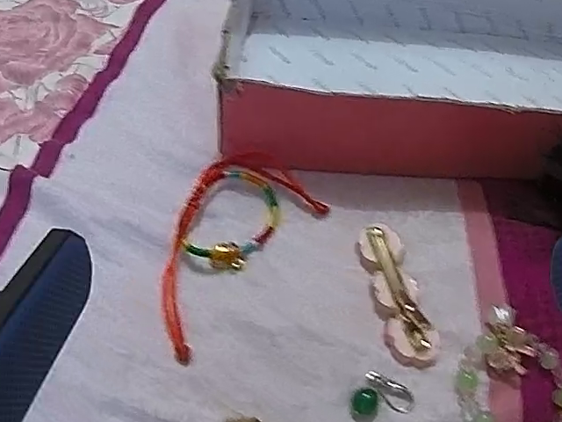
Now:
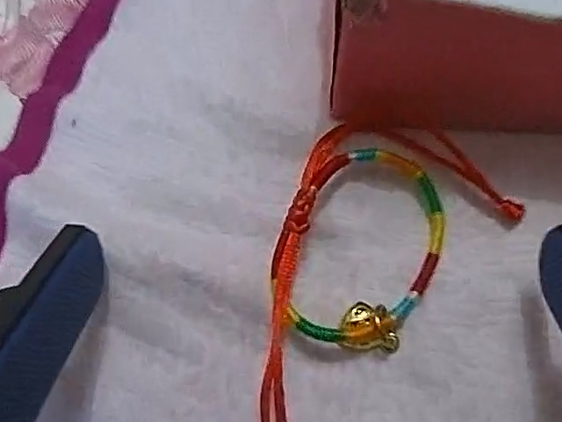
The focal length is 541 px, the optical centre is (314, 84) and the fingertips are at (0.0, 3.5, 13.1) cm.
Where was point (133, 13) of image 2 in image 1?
[109, 103]
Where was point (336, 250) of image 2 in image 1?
[215, 222]
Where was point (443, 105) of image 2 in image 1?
[286, 151]
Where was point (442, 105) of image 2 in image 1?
[285, 151]
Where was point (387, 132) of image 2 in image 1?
[251, 167]
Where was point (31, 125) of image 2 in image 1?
[45, 156]
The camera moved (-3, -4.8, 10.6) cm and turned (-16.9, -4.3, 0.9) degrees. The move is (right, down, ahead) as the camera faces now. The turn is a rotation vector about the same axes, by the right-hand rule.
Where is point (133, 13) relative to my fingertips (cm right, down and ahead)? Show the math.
In image 1: (109, 103)
Lens distortion: small
Without the rotation = (109, 103) rotated by (16.9, 4.3, -0.9) degrees = (148, -55)
Parallax in y = -55 - 13 = -68 px
Pixels from centre = -55 - 84 = -139 px
Depth = (focal length * move down - pixels from centre * move ahead) / parallax = (541 * (-4.8) - (-139) * 10.6) / (-68) = (-2596.8 - (-1473.4)) / (-68) = -1123.4 / (-68) = 16.5 cm
Right of the camera: about -5.8 cm
Down from the camera: about -2.3 cm
Offset = (right, down, depth) - fingertips = (-5.8, -2.3, 16.5) - (0.0, 3.5, 13.1) = (-5.8, -5.8, 3.4) cm
Would the fingertips close on that exact spot? no
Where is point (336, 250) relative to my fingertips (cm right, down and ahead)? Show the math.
In image 1: (215, 222)
Lens distortion: small
Without the rotation = (215, 222) rotated by (16.9, 4.3, -0.9) degrees = (260, 60)
Parallax in y = 60 - 250 = -190 px
Pixels from centre = 60 - 84 = -24 px
Depth = (focal length * move down - pixels from centre * move ahead) / parallax = (541 * (-4.8) - (-24) * 10.6) / (-190) = (-2596.8 - (-254.4)) / (-190) = -2342.4 / (-190) = 12.3 cm
Right of the camera = (x - centre x) * depth / focal length = (336 - 314) * 12.3 / 541 = 0.5 cm
Down from the camera = (y - centre y) * depth / focal length = (250 - 84) * 12.3 / 541 = 3.8 cm
Offset = (right, down, depth) - fingertips = (0.5, 3.8, 12.3) - (0.0, 3.5, 13.1) = (0.5, 0.3, -0.8) cm
Would the fingertips close on that exact spot? yes
